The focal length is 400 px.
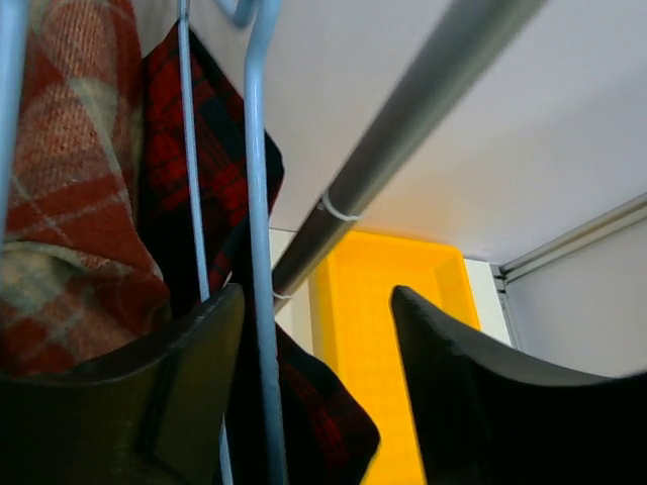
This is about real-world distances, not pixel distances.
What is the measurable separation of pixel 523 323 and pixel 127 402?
81.2 cm

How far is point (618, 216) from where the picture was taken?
61.0 centimetres

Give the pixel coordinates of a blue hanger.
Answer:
[261, 182]

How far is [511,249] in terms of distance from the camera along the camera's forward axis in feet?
2.355

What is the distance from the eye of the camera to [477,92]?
37.2 centimetres

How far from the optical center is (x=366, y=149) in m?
0.147

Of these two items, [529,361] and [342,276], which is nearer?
[529,361]

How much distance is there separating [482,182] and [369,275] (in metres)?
0.214

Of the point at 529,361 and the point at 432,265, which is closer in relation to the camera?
the point at 529,361

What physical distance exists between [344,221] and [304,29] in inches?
7.76

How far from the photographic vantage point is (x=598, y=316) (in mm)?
633

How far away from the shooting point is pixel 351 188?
16.4cm

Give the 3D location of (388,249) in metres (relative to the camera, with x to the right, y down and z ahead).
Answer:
(0.097, 0.004, 0.599)

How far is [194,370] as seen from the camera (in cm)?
9.6

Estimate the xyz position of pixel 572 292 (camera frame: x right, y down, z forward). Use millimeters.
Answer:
(429, 80, 676)

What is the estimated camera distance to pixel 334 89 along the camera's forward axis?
0.357m

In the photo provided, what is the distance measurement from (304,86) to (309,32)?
0.053 meters

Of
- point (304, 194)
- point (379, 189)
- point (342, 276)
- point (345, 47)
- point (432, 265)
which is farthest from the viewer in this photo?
point (432, 265)
